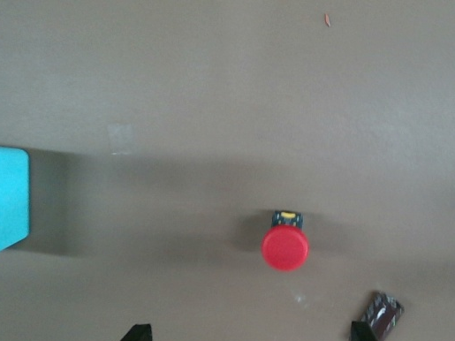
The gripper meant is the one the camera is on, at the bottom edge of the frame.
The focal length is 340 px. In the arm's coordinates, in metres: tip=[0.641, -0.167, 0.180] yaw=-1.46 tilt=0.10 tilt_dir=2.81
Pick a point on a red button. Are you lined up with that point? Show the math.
Red button: at (284, 247)
Going straight down, the gripper lands at: (267, 254)
Error right in the image ~ 0.013 m
Error up in the image ~ 0.005 m
Image right, in the arm's axes = (cos(yaw), sin(yaw)) = (cos(-1.46), sin(-1.46)) = (0.111, -0.994)
Image up, in the arm's axes = (-sin(yaw), cos(yaw)) = (0.994, 0.111)
Move = error right * image right + error up * image up = 0.013 * (0.111, -0.994) + 0.005 * (0.994, 0.111) = (0.006, -0.012) m
Goal = tip + move = (0.641, -0.167) + (0.006, -0.012) = (0.647, -0.179) m
Length of the move = sqrt(0.006**2 + (-0.012)**2) = 0.013 m
Lined up (within 0.02 m)? 0.013 < 0.02, so yes
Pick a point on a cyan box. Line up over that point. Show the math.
Cyan box: at (7, 198)
Going straight down, the gripper lands at: (267, 254)
Error right in the image ~ -0.249 m
Error up in the image ~ 0.041 m
Image right, in the arm's axes = (cos(yaw), sin(yaw)) = (cos(-1.46), sin(-1.46)) = (0.111, -0.994)
Image up, in the arm's axes = (-sin(yaw), cos(yaw)) = (0.994, 0.111)
Move = error right * image right + error up * image up = -0.249 * (0.111, -0.994) + 0.041 * (0.994, 0.111) = (0.013, 0.252) m
Goal = tip + move = (0.641, -0.167) + (0.013, 0.252) = (0.654, 0.085) m
Length of the move = sqrt(0.013**2 + 0.252**2) = 0.252 m
Already lined up (within 0.02 m)? 0.252 >= 0.02, so no
